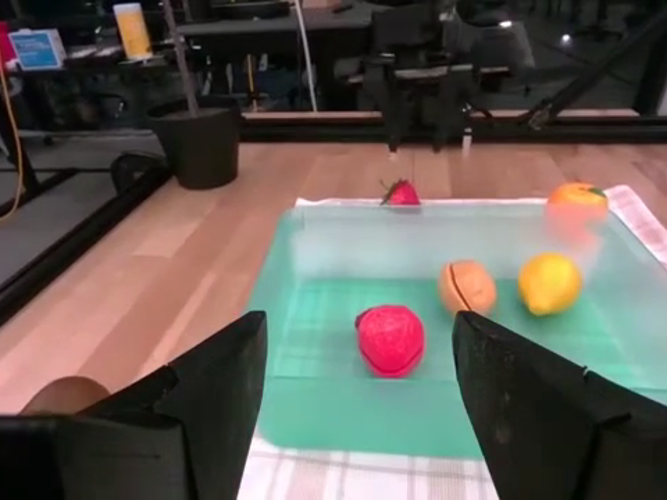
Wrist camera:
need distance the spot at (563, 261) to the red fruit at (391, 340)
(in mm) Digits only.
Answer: 151
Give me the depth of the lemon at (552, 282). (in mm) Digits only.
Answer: 323
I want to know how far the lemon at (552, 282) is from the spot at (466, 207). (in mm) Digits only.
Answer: 87
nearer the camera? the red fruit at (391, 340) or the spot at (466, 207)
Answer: red fruit at (391, 340)
